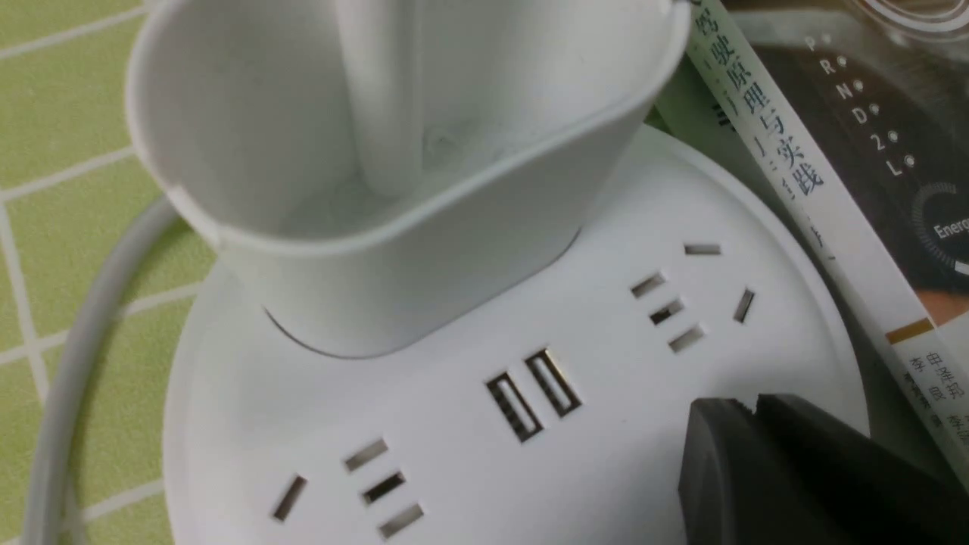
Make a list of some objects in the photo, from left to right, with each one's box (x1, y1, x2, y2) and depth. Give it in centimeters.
- white round power strip: [164, 128, 868, 545], 12.6 cm
- book: [647, 60, 958, 483], 17.2 cm
- book: [687, 0, 969, 489], 14.1 cm

